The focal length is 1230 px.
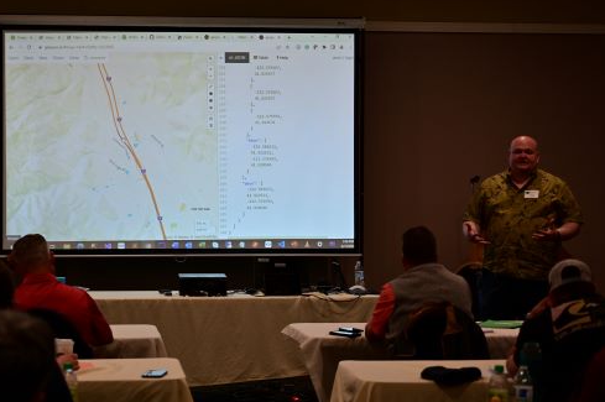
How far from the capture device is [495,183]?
8626 millimetres

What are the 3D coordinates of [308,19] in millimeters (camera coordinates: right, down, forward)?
(47, -1379, 9323)

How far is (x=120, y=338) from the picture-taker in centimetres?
639

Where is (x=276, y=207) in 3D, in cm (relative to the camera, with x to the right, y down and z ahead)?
(-20, 5, 929)

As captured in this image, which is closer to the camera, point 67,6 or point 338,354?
point 338,354

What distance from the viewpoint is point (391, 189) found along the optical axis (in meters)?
9.67

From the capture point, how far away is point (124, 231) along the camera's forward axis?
9118 mm

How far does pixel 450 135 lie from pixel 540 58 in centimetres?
95

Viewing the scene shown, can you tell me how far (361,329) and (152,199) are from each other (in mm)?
2921

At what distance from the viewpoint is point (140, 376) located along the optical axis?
4.92 meters

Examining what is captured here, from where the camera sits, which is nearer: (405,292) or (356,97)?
(405,292)

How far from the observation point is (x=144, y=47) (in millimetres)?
9156

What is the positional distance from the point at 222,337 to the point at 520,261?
2.10m

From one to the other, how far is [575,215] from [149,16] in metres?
3.47

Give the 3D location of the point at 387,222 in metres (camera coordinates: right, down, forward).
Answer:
(0.67, 0.16, 9.68)

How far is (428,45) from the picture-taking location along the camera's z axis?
31.9 ft

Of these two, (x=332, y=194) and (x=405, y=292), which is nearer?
(x=405, y=292)

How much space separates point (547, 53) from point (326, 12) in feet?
5.95

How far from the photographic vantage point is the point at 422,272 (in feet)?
19.6

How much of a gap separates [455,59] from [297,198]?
172 centimetres

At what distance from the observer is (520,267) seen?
8477 millimetres
